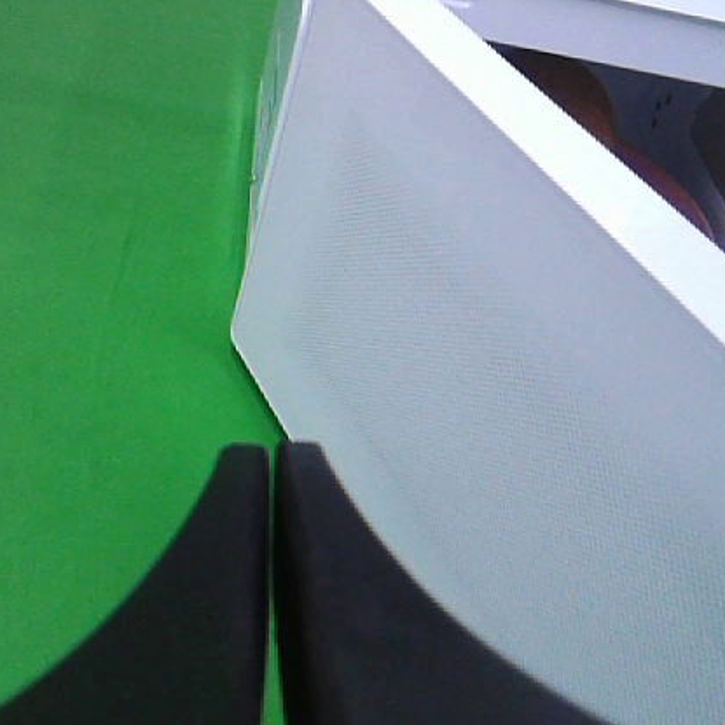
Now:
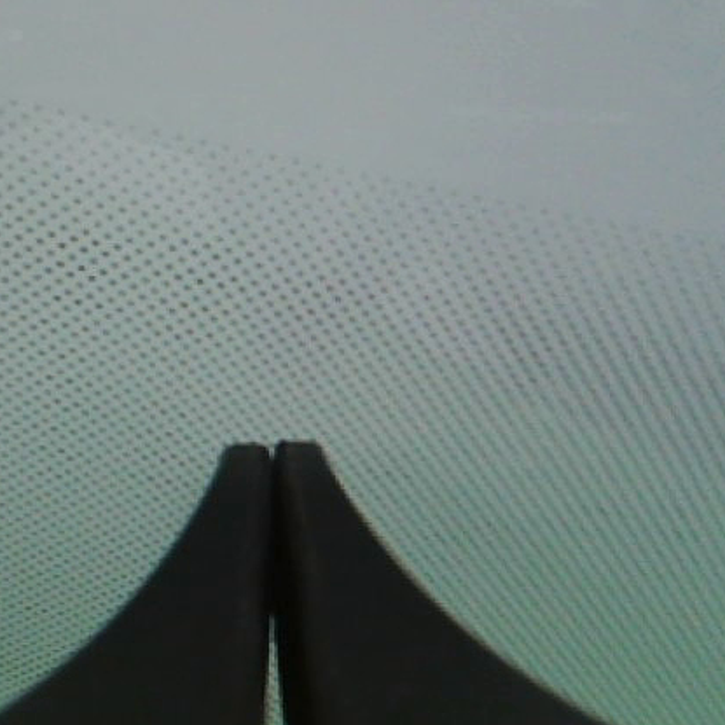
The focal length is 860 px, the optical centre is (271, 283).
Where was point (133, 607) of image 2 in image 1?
on the gripper
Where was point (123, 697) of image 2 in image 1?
on the gripper
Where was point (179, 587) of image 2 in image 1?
on the gripper
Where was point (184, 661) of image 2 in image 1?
on the gripper
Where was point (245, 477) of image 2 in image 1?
on the gripper
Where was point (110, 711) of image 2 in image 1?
on the gripper
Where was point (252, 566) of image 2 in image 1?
on the gripper
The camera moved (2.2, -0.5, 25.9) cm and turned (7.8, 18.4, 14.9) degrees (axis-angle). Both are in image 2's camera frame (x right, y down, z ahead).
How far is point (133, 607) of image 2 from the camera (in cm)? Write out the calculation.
Match in image 1: it moves with the camera, so can't triangulate
Depth by eye ≈ 7.9 cm
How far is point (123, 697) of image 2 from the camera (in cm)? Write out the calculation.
Match in image 1: it moves with the camera, so can't triangulate
Depth by eye ≈ 6.3 cm
